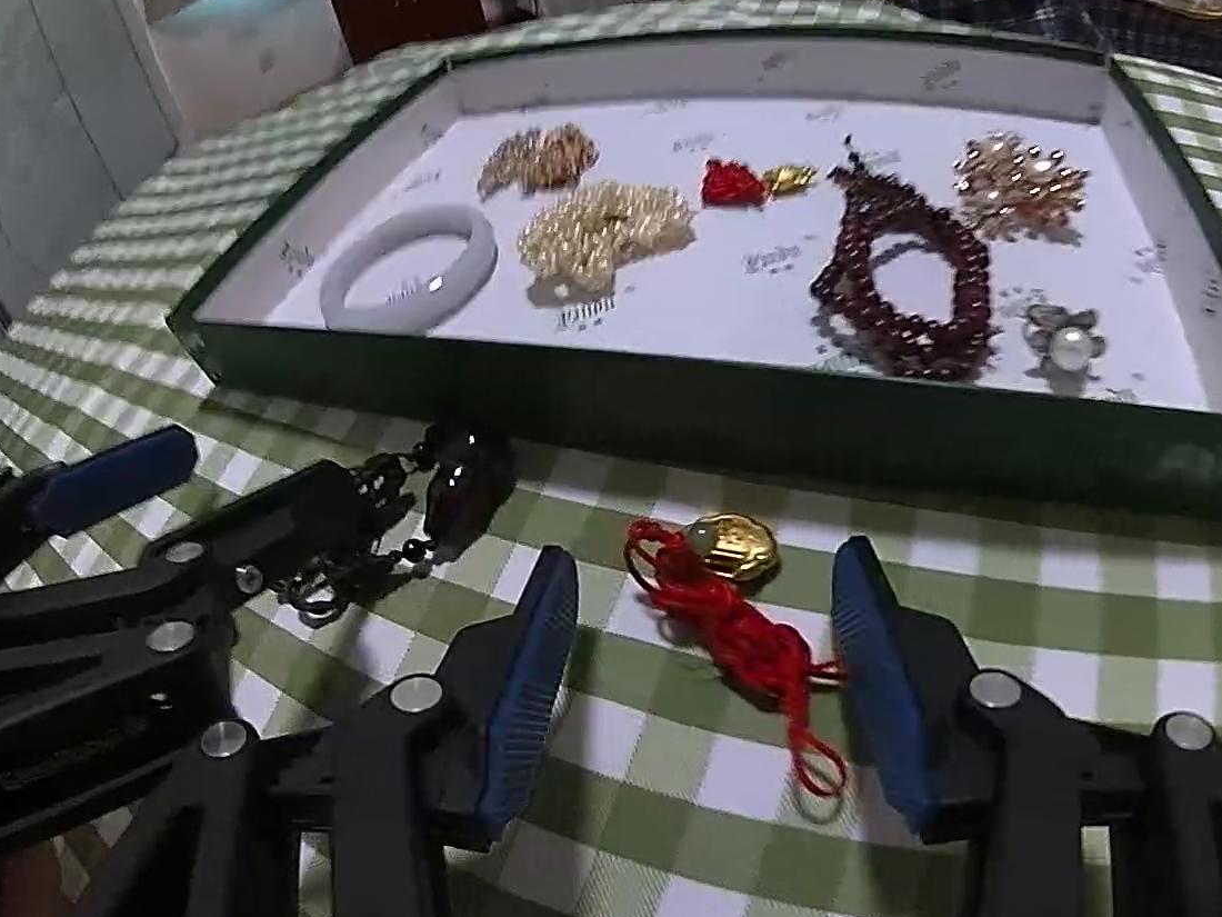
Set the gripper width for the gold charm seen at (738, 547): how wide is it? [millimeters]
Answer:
It measures about 15 millimeters.
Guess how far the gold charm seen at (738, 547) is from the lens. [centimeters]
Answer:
13.5 centimeters or so.
